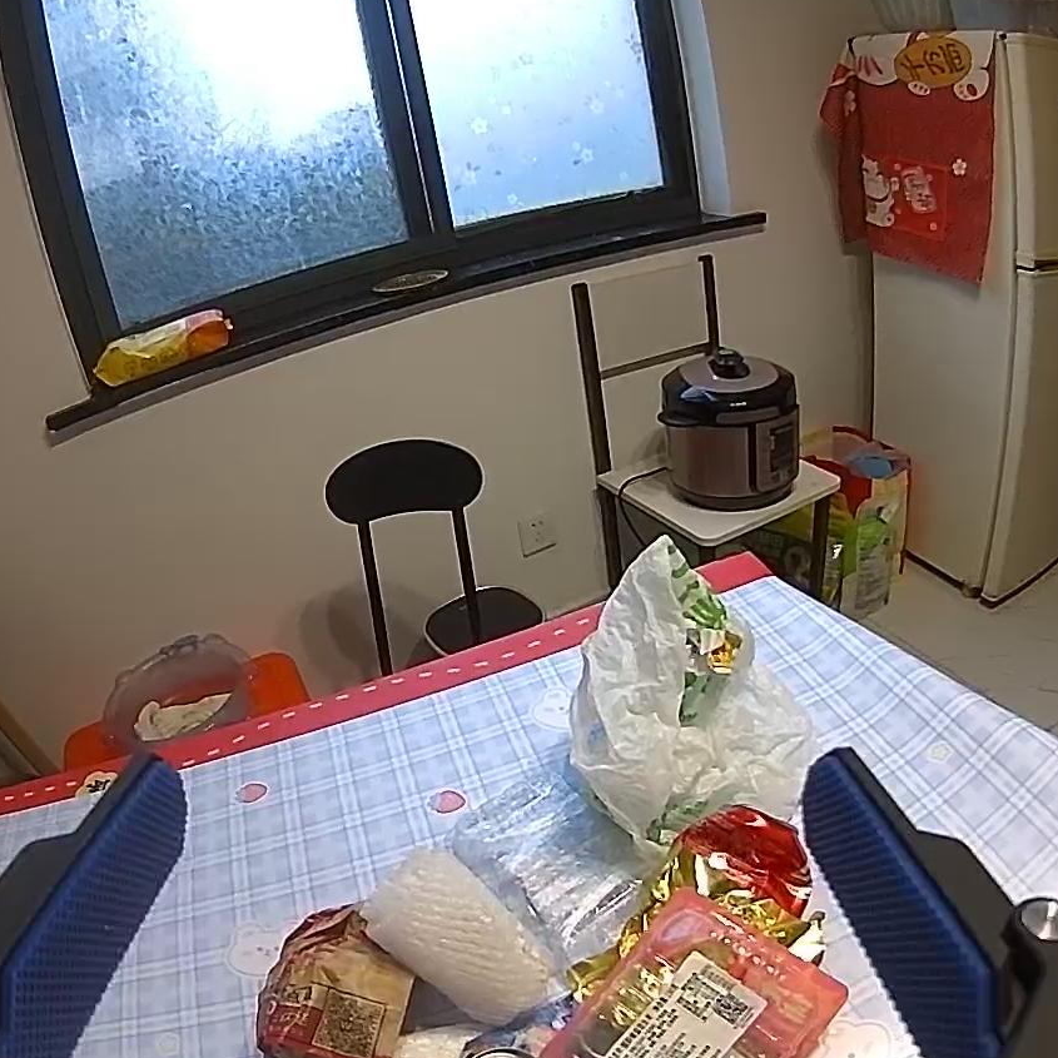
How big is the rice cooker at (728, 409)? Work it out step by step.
True size ≈ 31.4 cm
Edge pixels: (728, 349), (728, 508)
Size in pixels = 508 − 349 = 159 px
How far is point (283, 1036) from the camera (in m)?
0.355
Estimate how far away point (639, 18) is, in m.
1.493
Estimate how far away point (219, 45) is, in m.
1.159
